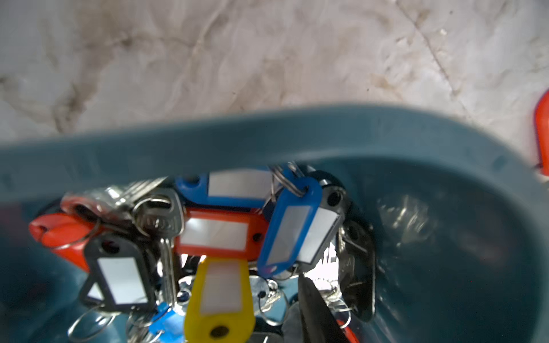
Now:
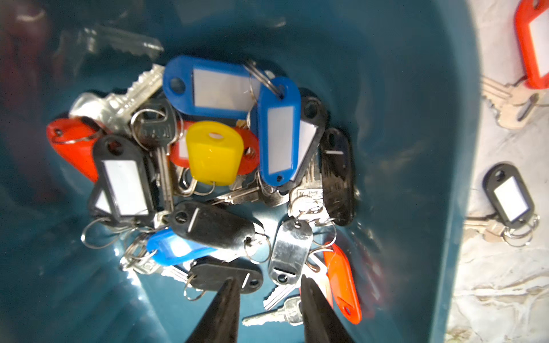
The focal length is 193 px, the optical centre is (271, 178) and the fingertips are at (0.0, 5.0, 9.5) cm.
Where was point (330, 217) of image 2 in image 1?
[347, 305]
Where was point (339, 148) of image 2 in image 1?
[361, 243]
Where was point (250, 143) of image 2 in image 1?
[261, 229]
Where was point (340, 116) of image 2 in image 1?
[362, 207]
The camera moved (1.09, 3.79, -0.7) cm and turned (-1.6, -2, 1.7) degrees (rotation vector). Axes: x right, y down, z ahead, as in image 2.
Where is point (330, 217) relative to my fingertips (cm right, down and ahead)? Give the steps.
Match in image 1: (347, 305)
Lens distortion: small
With the camera's turn undone = (347, 305) rotated by (1.6, 2, -1.7) degrees = (357, 297)
Parallax in y = 297 - 217 = 80 px
Pixels from centre = 297 - 178 = 119 px
Depth = (focal length * move down - pixels from centre * move ahead) / parallax = (193 * 3.79 - 119 * (-0.7)) / 80 = (731.47 - (-83.3)) / 80 = 814.77 / 80 = 10.2 cm
Right of the camera = (x - centre x) * depth / focal length = (330 - 271) * 10.2 / 193 = 3.1 cm
Down from the camera = (y - centre y) * depth / focal length = (217 - 178) * 10.2 / 193 = 2.1 cm
Offset = (right, down, depth) - fingertips = (3.1, 2.1, 10.2) - (0.0, 5.0, 9.5) = (3.1, -2.9, 0.7) cm
Between the fingers? no
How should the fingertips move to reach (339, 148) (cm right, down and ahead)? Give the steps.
Match in image 1: (361, 243)
Lens distortion: small
With the camera's turn undone = (361, 243) rotated by (1.6, 2, -1.7) degrees = (370, 235)
Parallax in y = 235 - 148 = 87 px
Pixels from centre = 235 - 178 = 57 px
Depth = (focal length * move down - pixels from centre * move ahead) / parallax = (193 * 3.79 - 57 * (-0.7)) / 87 = (731.47 - (-39.9)) / 87 = 771.37 / 87 = 8.9 cm
Right of the camera = (x - centre x) * depth / focal length = (339 - 271) * 8.9 / 193 = 3.1 cm
Down from the camera = (y - centre y) * depth / focal length = (148 - 178) * 8.9 / 193 = -1.4 cm
Offset = (right, down, depth) - fingertips = (3.1, -1.4, 8.9) - (0.0, 5.0, 9.5) = (3.1, -6.4, -0.6) cm
Between the fingers? no
